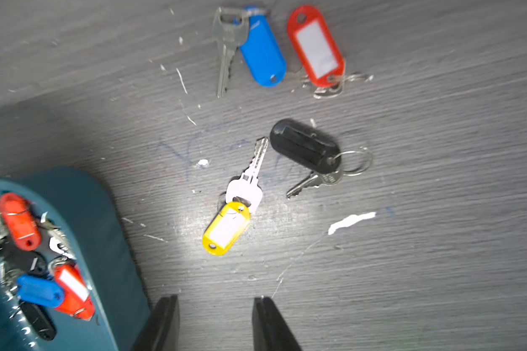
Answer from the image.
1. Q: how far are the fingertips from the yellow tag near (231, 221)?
Close to 11.9 cm.
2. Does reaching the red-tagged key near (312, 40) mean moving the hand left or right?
Looks like right.
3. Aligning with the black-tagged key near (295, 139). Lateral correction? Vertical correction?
About 4.8 cm to the right and 0.7 cm up.
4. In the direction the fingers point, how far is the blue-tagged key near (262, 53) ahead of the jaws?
It's 12.4 cm.
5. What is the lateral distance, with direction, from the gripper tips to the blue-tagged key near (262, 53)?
2.3 cm to the right, approximately.
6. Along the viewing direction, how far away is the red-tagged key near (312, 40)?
The red-tagged key near (312, 40) sits about 17.4 cm away.
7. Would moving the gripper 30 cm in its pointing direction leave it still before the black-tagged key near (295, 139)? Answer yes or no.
no
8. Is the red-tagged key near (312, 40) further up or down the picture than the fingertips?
In the picture, the red-tagged key near (312, 40) appears further up.
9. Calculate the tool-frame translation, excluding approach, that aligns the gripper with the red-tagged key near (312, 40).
To center the red-tagged key near (312, 40) on the tool axis, the gripper moves 5.4 cm to the right and 6.6 cm up.
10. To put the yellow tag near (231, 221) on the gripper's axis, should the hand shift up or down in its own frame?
In the end effector's frame, the vertical direction toward the yellow tag near (231, 221) is down.
